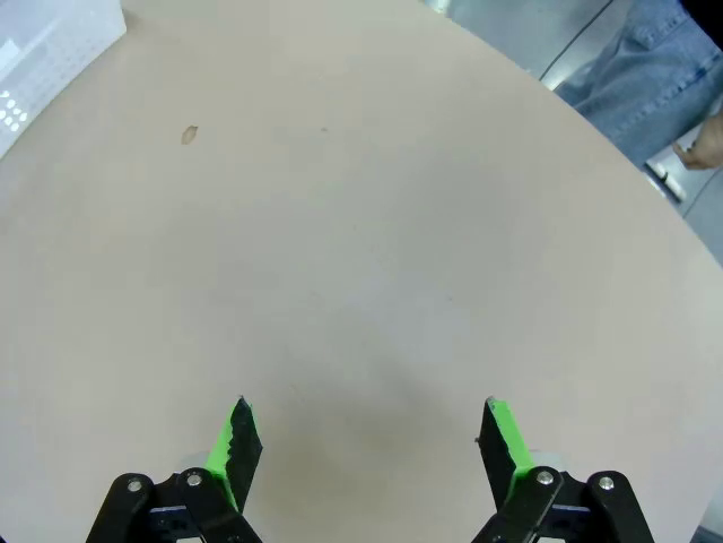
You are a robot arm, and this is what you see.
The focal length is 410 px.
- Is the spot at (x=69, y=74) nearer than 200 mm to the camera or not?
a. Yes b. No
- b. No
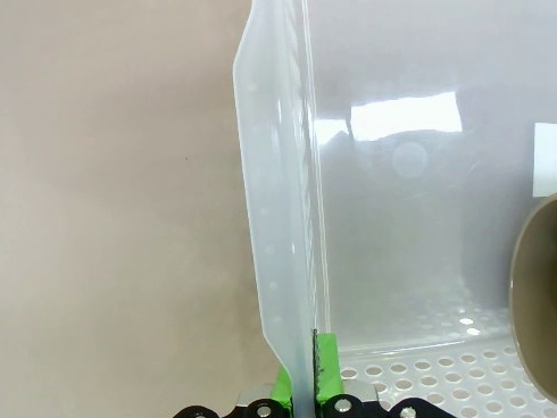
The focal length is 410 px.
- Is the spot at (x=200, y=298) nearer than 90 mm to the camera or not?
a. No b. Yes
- a. No
